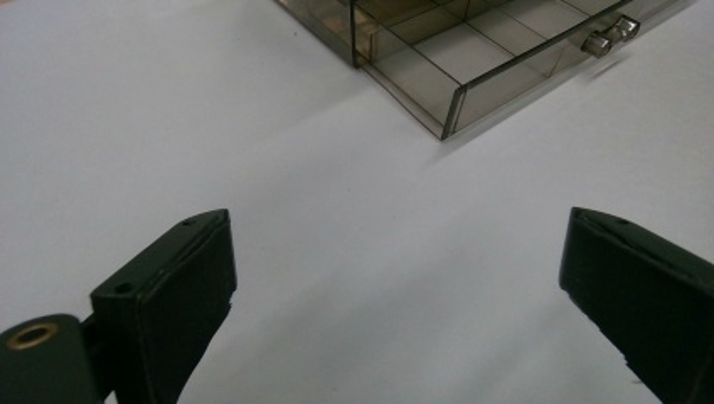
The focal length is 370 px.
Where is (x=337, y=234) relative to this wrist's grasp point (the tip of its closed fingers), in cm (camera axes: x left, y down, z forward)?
(1.7, 0.5, 3.2)

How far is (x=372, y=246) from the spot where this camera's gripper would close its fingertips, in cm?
3.1

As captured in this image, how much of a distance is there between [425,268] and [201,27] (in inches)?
8.21

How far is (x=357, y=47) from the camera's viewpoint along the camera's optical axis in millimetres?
194

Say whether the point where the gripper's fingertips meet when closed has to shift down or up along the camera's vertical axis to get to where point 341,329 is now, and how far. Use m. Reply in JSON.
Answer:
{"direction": "down", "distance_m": 0.036}

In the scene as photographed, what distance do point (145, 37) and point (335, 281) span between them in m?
0.204

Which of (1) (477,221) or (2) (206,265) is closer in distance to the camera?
(2) (206,265)

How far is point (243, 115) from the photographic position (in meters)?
0.186

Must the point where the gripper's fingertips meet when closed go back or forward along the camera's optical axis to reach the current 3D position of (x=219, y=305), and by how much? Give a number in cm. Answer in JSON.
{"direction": "back", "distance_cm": 3.3}

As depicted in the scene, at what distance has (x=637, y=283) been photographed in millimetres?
68

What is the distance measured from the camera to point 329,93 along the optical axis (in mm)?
195

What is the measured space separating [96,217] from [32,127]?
78 millimetres

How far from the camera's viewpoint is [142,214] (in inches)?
6.01

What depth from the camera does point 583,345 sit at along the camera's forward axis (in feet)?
0.397

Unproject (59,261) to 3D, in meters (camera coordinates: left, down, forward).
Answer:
(0.116, 0.023, 0.141)

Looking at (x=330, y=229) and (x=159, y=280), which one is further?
(x=330, y=229)

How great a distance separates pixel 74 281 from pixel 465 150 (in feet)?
0.555

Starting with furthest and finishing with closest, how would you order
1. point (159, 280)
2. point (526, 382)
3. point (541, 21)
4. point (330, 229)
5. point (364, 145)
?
1. point (541, 21)
2. point (364, 145)
3. point (330, 229)
4. point (526, 382)
5. point (159, 280)

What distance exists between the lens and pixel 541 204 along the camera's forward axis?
0.153m

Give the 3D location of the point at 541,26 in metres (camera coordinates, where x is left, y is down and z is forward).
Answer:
(-0.115, -0.110, 0.227)

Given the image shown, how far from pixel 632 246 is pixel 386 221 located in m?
0.089

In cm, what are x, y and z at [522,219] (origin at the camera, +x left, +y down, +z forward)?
(-6.8, 0.7, 14.9)

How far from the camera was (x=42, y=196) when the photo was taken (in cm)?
15.9

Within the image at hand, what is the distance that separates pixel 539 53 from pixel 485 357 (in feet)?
0.448

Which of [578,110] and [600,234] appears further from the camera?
[578,110]

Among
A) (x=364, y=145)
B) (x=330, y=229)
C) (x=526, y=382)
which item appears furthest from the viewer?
(x=364, y=145)

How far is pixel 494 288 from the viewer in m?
0.133
